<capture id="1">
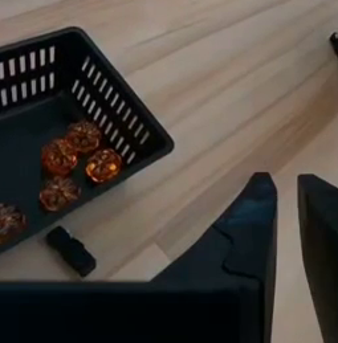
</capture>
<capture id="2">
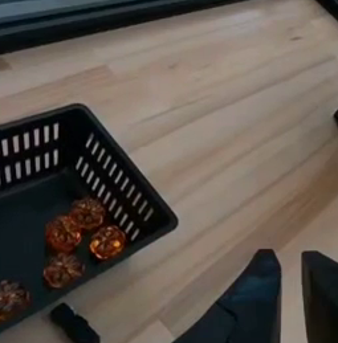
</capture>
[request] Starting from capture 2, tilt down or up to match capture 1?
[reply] down
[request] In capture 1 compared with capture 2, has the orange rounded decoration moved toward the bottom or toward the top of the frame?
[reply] toward the top
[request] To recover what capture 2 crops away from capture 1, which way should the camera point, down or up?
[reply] down
